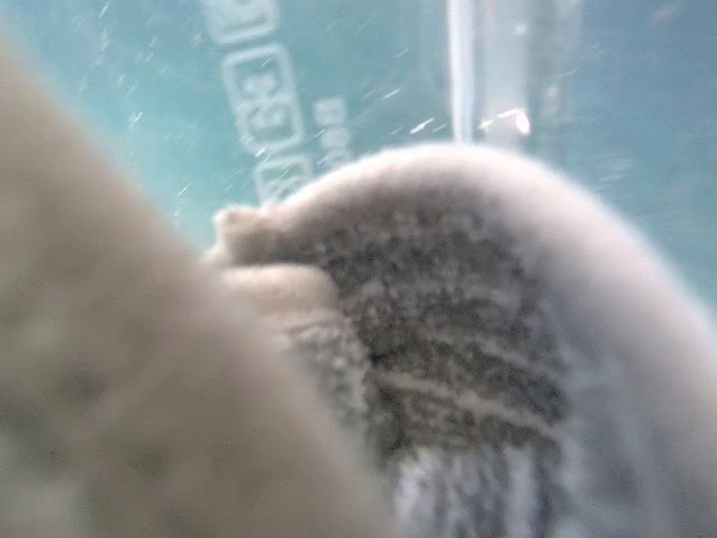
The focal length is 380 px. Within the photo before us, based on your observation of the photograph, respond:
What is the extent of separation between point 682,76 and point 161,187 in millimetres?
215

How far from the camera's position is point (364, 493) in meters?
0.063

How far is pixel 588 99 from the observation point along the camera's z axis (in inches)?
5.71

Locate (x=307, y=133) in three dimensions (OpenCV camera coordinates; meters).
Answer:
(-0.023, -0.055, 0.167)

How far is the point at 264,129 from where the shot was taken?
17.1 cm

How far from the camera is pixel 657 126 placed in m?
0.143

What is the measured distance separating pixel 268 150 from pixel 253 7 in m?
0.056

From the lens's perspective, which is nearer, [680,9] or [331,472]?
[331,472]

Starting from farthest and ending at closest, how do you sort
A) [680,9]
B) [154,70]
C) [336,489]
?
[154,70] → [680,9] → [336,489]

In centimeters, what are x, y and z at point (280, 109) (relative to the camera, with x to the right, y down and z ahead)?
(-3.5, -6.6, 16.8)

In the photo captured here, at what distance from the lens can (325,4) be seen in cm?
15.6

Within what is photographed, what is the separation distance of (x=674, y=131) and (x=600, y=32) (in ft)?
0.134

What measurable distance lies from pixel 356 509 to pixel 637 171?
148 mm

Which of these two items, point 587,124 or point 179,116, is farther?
point 179,116

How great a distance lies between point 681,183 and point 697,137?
0.014 meters

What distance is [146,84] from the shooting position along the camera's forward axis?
17.8 cm

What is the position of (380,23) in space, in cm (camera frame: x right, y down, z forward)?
(0.8, -9.1, 15.4)

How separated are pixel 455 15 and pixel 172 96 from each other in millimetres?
129

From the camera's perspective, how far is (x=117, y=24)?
17.6 centimetres

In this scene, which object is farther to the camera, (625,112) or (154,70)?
(154,70)

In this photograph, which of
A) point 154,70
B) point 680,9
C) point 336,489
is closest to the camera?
point 336,489

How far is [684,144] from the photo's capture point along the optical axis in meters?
0.142

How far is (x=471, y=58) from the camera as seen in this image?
0.150m
